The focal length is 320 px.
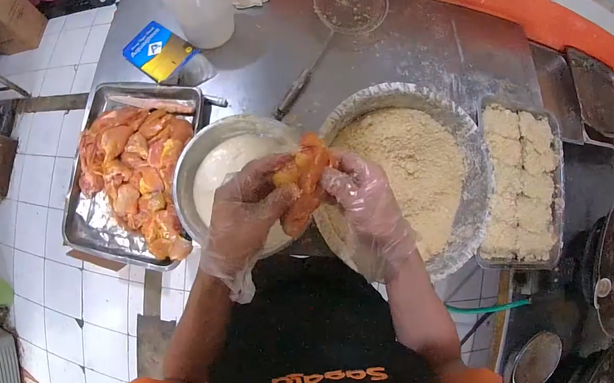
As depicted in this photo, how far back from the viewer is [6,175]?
1.37m

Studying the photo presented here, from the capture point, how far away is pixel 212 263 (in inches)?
12.97

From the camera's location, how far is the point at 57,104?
1.46 m

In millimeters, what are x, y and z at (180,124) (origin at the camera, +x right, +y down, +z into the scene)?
(-247, -131, 587)

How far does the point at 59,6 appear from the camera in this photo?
1445 millimetres

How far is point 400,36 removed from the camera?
0.68 metres

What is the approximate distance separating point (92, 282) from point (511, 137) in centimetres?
184.0

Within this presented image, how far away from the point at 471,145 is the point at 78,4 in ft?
7.68

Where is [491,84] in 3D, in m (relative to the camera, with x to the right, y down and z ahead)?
(0.472, -0.254, 0.679)

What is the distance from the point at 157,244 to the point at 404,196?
1.538 ft

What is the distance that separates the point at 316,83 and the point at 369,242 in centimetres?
42.2

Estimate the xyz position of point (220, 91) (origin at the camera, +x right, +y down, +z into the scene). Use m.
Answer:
(-0.179, -0.210, 0.634)

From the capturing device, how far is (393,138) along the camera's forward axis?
584 millimetres

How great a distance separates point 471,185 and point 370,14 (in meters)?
0.45

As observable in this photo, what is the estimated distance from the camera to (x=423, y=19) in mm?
690

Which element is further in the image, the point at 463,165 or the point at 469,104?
the point at 469,104

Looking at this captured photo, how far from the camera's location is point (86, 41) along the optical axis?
1479mm

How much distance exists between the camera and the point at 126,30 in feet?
2.04

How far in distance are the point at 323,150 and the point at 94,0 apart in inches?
83.93
